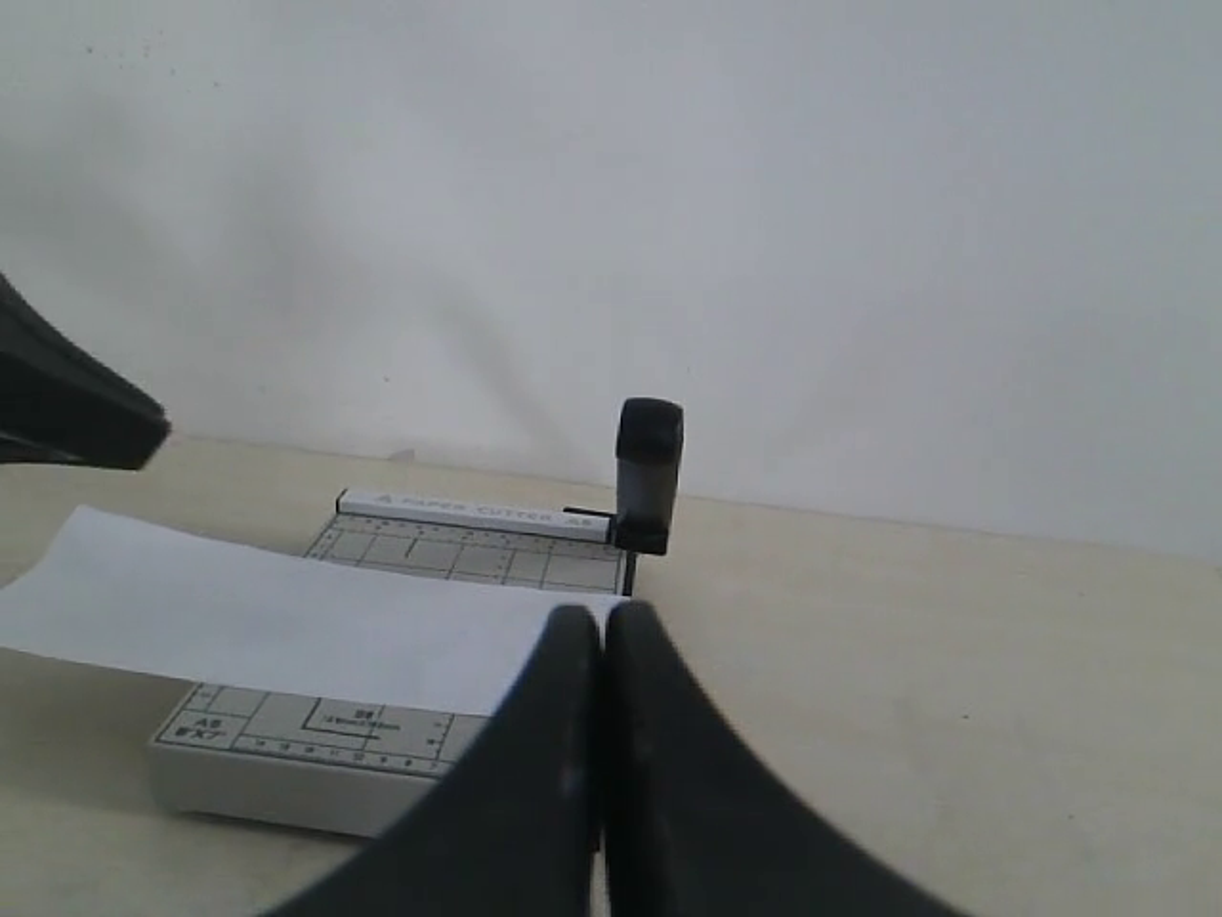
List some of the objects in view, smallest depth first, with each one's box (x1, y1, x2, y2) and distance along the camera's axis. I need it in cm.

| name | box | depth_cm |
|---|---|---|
| paper cutter | [149, 399, 678, 837] | 37.4 |
| white paper sheet | [0, 508, 622, 714] | 45.9 |

